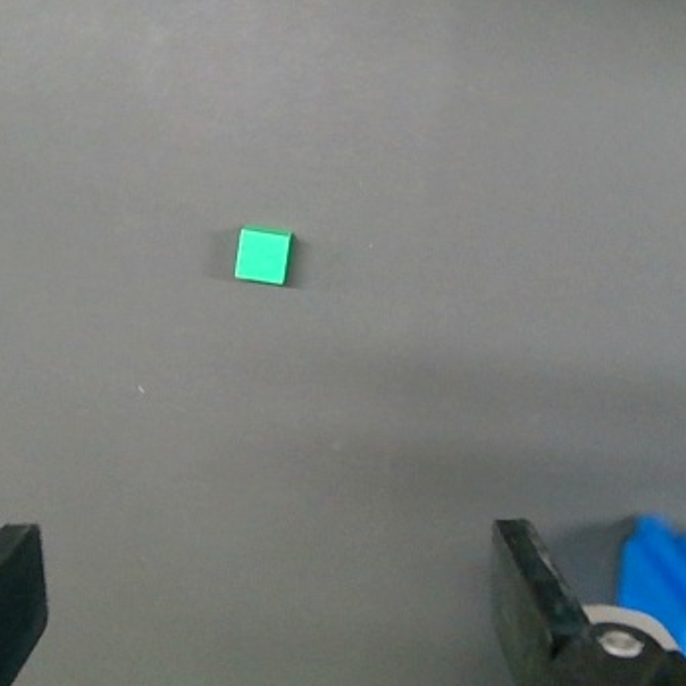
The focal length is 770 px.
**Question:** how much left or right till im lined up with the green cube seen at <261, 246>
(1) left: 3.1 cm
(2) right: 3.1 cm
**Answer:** 1

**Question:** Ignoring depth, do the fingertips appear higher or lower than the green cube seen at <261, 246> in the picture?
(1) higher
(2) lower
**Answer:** 2

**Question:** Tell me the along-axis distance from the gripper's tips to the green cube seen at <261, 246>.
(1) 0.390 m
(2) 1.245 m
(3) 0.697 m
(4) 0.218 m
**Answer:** 1

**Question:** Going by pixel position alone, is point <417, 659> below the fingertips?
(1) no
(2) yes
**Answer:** 2

